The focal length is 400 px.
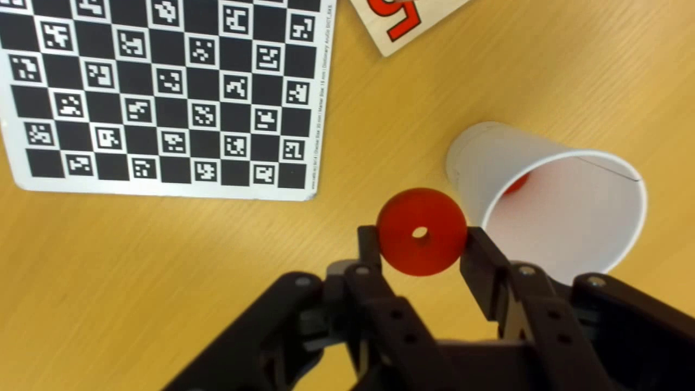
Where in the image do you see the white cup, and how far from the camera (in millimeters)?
(488, 158), 231 millimeters

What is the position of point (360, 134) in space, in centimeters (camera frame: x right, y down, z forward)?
(0.8, -4.6, 28.9)

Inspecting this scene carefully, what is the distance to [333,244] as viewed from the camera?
1.081 feet

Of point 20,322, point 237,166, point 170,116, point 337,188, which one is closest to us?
point 170,116

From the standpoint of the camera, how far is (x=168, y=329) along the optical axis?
1.159ft

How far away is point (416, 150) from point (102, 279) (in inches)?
10.75

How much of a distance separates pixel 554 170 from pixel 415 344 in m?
0.236

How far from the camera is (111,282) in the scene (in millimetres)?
327

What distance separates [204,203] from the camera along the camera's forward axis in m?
0.303

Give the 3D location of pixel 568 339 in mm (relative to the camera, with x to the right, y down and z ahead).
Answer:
(49, 31, 88)

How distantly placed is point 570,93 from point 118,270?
1.226ft

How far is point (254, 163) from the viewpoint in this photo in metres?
0.283

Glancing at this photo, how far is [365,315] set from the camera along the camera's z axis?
0.099 m

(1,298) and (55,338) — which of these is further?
(55,338)

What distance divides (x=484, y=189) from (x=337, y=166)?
120 mm

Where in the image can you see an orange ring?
[420, 203]

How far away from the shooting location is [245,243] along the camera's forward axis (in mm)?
322

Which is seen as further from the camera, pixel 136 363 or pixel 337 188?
pixel 136 363

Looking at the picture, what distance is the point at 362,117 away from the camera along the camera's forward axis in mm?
284
